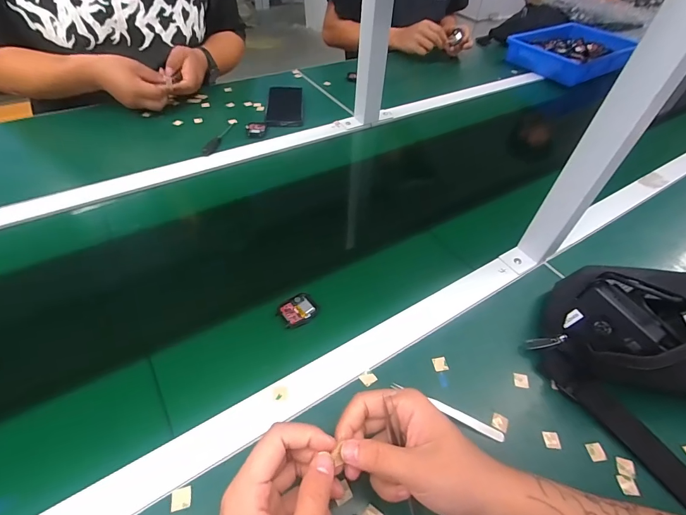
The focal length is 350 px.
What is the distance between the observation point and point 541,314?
0.428 metres

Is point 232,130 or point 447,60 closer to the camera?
point 232,130

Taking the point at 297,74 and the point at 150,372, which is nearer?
the point at 150,372

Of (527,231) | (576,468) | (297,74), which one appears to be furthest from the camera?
(297,74)

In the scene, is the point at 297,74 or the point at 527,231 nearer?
the point at 527,231

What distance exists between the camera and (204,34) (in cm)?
86.1

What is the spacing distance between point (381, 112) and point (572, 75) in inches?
24.52

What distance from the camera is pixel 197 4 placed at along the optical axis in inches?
32.18

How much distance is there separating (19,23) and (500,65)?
1214mm

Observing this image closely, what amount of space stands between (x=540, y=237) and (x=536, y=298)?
9.2 centimetres

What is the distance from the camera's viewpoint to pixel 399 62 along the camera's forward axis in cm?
110.5

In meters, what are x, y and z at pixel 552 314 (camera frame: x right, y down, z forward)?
(0.250, 0.067, 0.411)

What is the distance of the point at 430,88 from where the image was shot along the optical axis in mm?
1148

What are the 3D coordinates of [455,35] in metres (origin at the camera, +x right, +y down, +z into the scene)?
(0.338, -0.662, 1.044)

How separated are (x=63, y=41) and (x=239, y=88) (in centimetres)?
33.4

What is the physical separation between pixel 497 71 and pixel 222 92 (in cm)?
84.8

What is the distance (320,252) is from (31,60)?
30.37 inches

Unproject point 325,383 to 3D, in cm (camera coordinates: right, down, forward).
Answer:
(-1.7, 13.3, 37.3)

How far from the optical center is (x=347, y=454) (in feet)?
0.829

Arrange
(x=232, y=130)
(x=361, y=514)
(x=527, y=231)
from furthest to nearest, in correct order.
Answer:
(x=232, y=130) > (x=527, y=231) > (x=361, y=514)

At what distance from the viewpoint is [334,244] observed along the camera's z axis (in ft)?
3.651

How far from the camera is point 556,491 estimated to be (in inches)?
9.88

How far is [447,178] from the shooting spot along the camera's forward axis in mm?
1686
